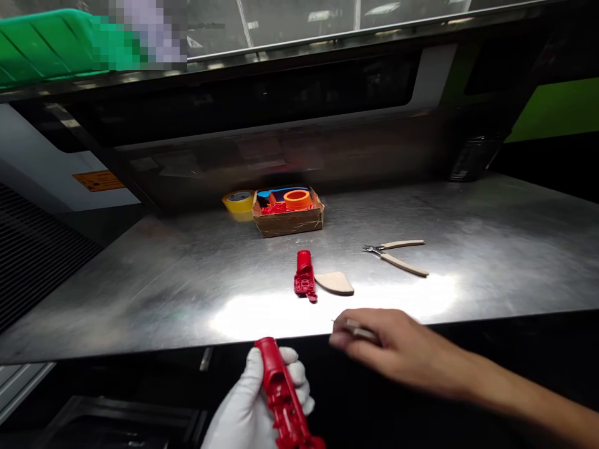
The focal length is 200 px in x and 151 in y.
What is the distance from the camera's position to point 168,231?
57.2cm

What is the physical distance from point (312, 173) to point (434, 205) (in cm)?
35.8

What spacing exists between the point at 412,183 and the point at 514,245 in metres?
0.380

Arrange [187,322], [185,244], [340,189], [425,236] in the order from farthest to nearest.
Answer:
[340,189] > [185,244] > [425,236] > [187,322]

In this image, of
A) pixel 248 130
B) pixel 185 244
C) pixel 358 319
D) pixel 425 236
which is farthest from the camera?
pixel 248 130

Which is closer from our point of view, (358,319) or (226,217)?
(358,319)

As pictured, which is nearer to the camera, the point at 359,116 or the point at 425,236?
the point at 425,236

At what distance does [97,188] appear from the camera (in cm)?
65.3

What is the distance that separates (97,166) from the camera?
23.47 inches

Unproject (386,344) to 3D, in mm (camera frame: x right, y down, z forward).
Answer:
(83, 152, 188)

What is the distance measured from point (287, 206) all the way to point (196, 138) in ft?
1.159

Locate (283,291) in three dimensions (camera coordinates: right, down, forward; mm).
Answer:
(-27, 153, 338)

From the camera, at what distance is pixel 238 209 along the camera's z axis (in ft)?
2.035

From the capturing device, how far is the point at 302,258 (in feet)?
1.223

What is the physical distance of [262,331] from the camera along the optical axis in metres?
0.284

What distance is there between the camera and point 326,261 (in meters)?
0.384

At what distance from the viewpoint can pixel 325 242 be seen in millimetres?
439

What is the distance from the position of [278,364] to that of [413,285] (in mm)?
239

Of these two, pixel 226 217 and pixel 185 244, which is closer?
pixel 185 244

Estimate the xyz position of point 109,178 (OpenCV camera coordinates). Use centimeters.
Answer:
(-60.4, -19.5, 62.4)

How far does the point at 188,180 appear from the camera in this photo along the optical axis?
2.051 ft

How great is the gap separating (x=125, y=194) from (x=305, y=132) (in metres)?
0.628

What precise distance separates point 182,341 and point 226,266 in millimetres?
169
